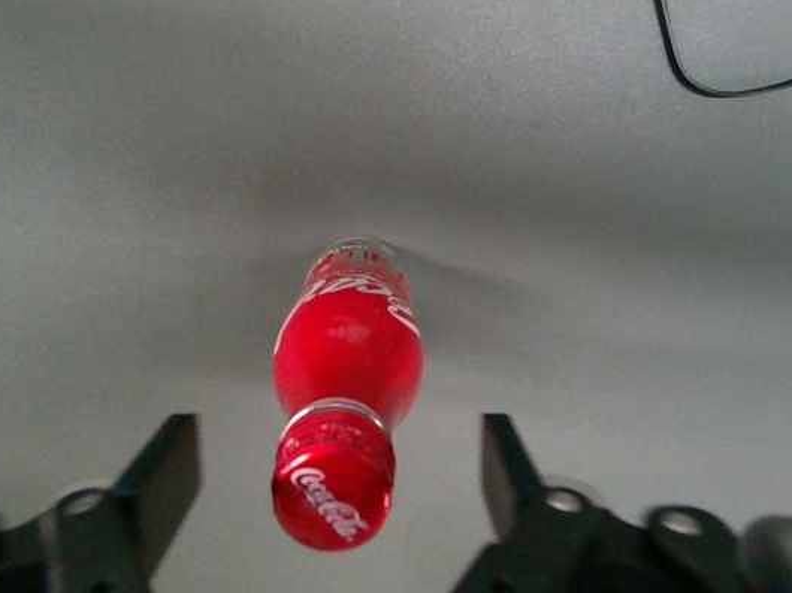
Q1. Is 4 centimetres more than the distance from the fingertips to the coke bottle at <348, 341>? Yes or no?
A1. Yes

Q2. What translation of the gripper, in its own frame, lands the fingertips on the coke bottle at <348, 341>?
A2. Right: 0.4 centimetres, then up: 2.1 centimetres, then forward: 1.5 centimetres

